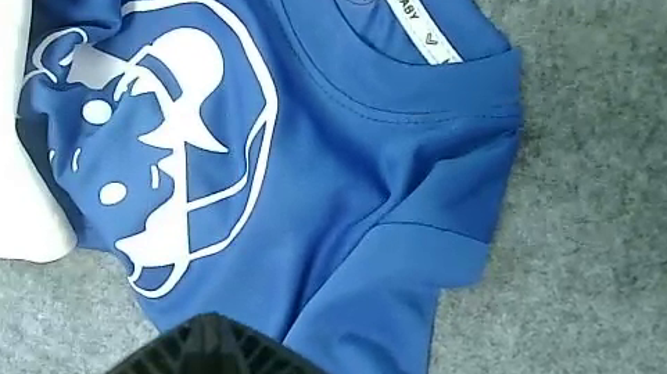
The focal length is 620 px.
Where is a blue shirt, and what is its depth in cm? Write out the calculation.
Pixel: (272, 93)
Edge pixels: (27, 150), (508, 171)
Apparent size = sqrt((508 - 27)**2 + (171 - 150)**2) = 481 px
Real size ~ 18.7 cm
Distance = focal length * real size / apparent size = 620 * 18.7 / 481 = 24.1 cm
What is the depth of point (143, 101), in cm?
25.5
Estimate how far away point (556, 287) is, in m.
0.244
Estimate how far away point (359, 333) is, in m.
0.246
